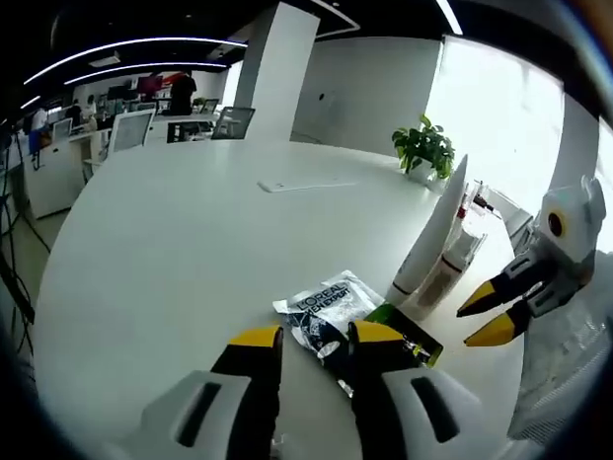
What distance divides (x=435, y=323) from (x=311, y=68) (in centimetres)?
407.6

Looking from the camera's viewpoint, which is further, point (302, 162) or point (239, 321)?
point (302, 162)

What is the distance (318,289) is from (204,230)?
17.7cm

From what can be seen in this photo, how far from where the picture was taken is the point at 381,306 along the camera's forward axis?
0.212m

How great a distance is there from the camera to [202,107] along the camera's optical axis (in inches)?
114.42

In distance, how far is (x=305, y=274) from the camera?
0.242m

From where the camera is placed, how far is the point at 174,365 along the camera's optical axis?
0.376 ft

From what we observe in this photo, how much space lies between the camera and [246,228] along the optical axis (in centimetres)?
29.6

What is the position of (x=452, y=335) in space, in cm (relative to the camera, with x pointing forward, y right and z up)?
(18.7, 18.0, -13.2)

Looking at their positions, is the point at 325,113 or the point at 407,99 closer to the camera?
the point at 407,99

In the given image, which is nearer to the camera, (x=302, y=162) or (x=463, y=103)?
(x=302, y=162)

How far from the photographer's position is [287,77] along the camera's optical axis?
228.2 cm

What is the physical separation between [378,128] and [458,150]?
1106mm

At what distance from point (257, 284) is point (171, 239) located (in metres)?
0.139

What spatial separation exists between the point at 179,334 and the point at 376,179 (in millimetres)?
756

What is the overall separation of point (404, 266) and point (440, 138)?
3.300 ft

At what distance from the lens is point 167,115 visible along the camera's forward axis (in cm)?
199.0

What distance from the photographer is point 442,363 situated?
0.153m

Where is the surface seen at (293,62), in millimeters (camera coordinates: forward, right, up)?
(2179, -194, 2296)

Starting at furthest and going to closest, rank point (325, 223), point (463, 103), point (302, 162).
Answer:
point (463, 103) > point (302, 162) > point (325, 223)

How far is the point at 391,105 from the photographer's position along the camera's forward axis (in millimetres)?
2216

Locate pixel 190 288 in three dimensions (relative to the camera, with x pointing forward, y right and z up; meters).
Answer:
(0.185, -0.120, -0.061)

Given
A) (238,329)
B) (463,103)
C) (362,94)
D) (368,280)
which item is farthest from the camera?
(362,94)
